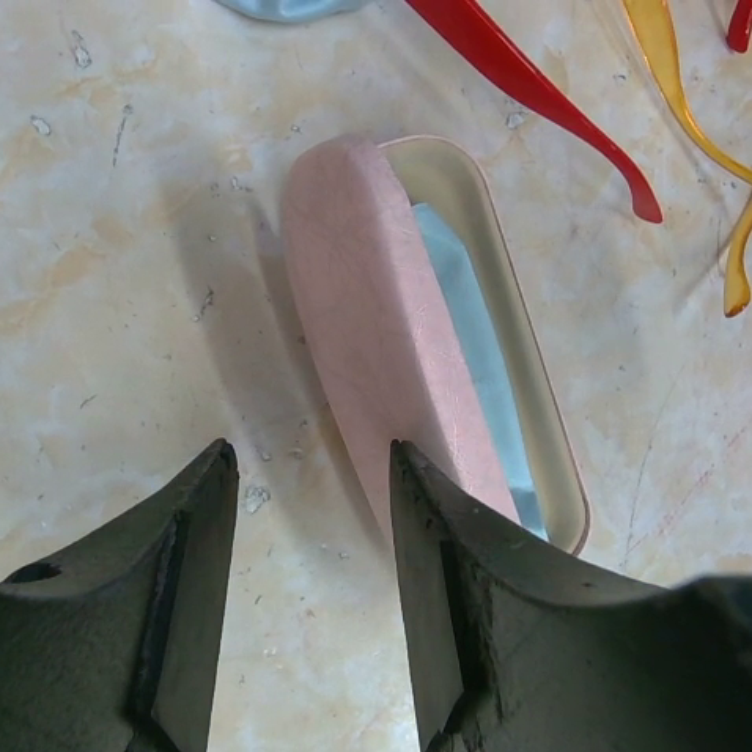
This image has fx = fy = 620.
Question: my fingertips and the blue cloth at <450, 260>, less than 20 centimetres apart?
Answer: yep

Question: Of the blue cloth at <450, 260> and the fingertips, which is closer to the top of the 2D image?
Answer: the blue cloth at <450, 260>

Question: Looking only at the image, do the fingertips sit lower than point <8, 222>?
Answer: yep

